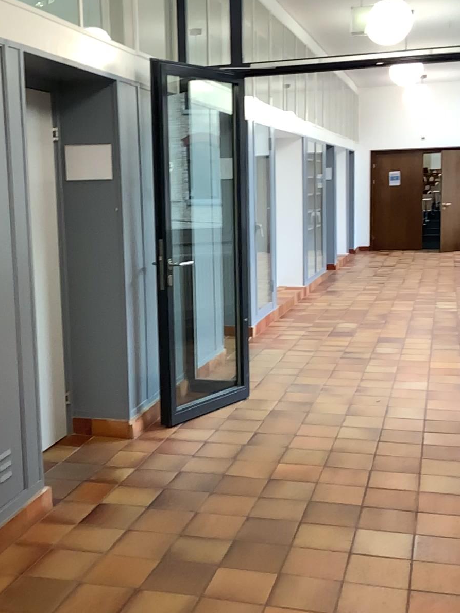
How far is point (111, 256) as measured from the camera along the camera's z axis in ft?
16.2

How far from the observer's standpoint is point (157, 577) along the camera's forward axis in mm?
3214

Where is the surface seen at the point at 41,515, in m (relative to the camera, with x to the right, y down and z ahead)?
(-0.87, 0.97, 3.80)

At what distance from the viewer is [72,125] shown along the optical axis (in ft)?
15.5

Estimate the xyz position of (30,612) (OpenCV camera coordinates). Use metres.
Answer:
(-0.72, 1.10, 2.96)

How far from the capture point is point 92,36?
4.31 metres

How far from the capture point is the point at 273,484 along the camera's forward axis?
165 inches

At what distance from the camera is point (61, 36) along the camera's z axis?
3914mm

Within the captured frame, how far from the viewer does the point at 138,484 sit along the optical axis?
4.21 meters

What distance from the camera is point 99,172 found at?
16.0 feet

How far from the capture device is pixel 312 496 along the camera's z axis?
4.03 metres

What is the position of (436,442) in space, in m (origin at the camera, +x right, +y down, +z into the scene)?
(1.18, 0.78, 4.80)
